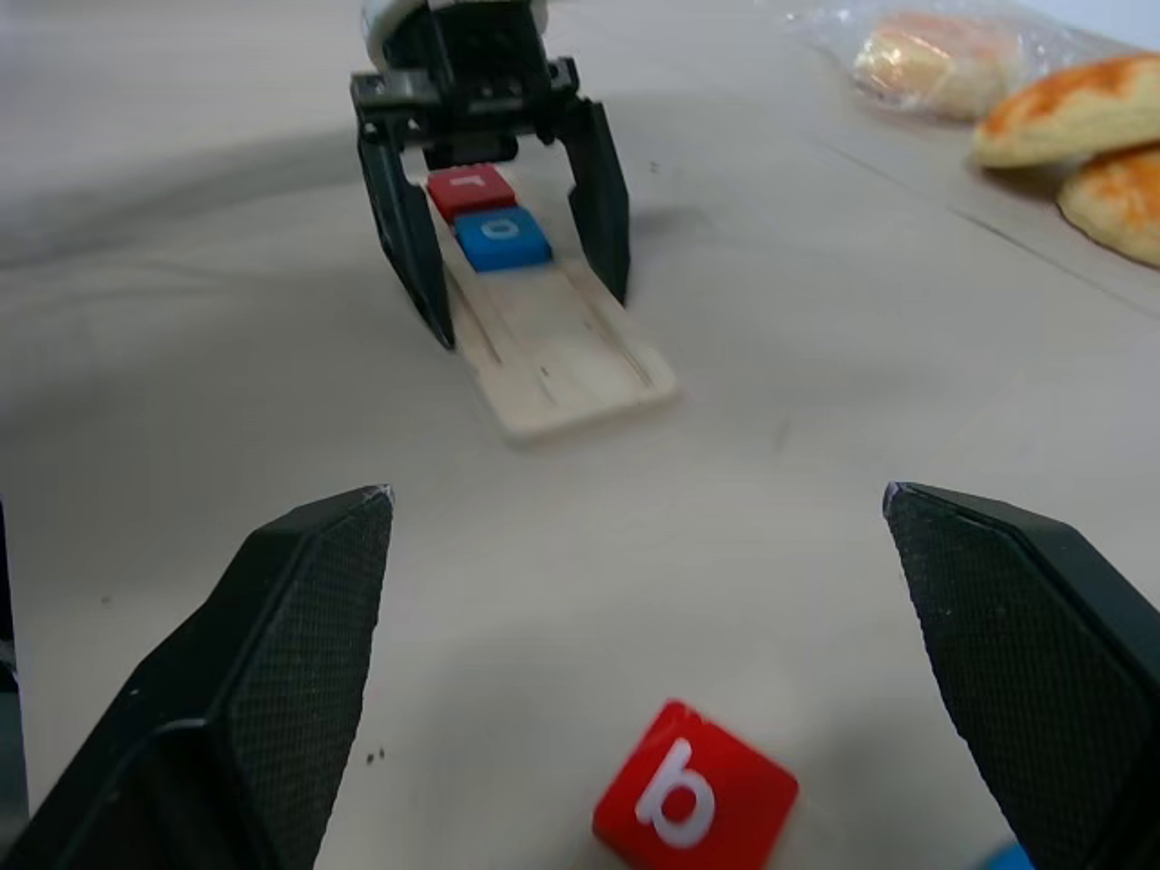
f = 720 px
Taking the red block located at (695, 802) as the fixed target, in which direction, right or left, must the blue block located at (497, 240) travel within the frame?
right
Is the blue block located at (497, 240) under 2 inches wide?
Yes
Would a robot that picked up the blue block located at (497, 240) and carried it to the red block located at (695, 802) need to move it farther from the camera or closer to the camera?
closer
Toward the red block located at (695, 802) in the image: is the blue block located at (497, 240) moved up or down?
down
